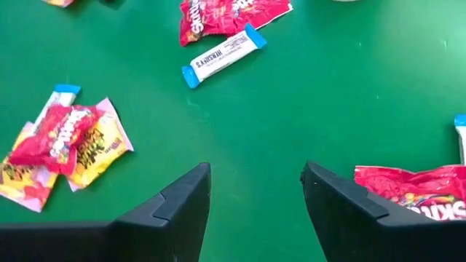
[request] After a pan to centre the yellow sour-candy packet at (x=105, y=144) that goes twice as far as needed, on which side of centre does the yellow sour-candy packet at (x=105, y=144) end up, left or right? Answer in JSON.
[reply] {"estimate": "right"}
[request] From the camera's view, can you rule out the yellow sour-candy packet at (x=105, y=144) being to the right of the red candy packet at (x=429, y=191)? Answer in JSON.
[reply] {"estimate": "yes"}
